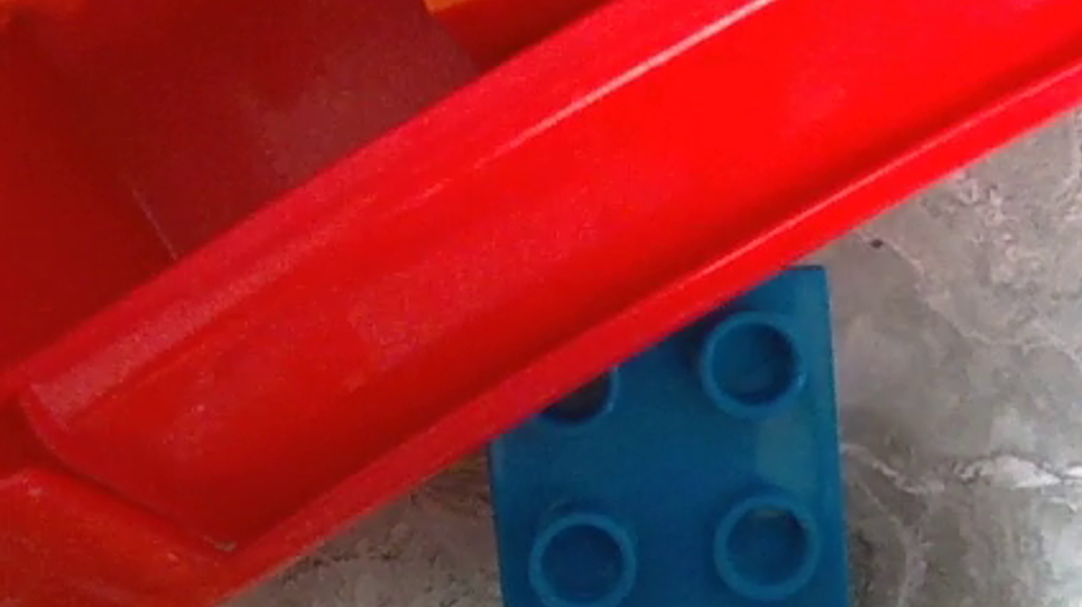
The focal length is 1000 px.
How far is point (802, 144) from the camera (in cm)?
6.4
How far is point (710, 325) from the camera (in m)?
0.09
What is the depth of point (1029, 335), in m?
0.11
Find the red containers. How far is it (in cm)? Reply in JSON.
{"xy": [613, 248], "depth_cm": 6.4}
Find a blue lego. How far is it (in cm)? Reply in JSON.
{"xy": [680, 582], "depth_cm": 8.9}
